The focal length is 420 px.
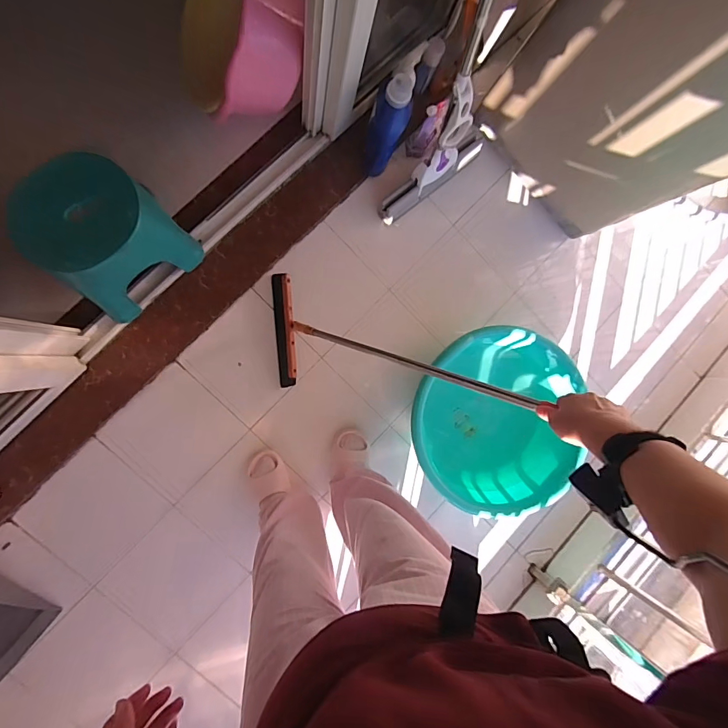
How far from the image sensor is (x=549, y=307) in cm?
144.2

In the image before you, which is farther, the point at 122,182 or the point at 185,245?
the point at 185,245

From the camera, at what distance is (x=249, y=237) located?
1.209 metres

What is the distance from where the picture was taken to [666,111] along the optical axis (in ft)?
2.828

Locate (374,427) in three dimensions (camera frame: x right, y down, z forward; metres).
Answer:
(0.033, 0.199, 1.299)

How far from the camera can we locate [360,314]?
50.59 inches

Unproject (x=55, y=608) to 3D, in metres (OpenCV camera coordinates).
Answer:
(-0.846, 0.668, 1.145)

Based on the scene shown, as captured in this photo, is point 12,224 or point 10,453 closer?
point 12,224

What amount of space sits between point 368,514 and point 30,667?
110.0cm

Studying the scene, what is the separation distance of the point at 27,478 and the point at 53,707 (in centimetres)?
64.9

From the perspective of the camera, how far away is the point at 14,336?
0.849 meters

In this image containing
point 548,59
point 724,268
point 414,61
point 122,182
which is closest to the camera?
point 122,182

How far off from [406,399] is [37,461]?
3.394ft

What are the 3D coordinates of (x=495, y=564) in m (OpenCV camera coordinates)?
(0.430, 0.656, 1.369)

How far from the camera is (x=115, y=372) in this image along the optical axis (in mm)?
1166

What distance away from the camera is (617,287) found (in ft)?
4.713

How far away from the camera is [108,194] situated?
879 mm

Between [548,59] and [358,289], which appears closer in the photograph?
[548,59]

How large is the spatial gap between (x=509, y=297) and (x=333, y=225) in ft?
2.040

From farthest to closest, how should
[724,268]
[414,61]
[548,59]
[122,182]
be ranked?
[724,268] > [414,61] > [548,59] > [122,182]

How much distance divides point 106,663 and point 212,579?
352mm

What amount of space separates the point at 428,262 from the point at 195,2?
0.897m

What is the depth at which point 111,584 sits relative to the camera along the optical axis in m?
1.194
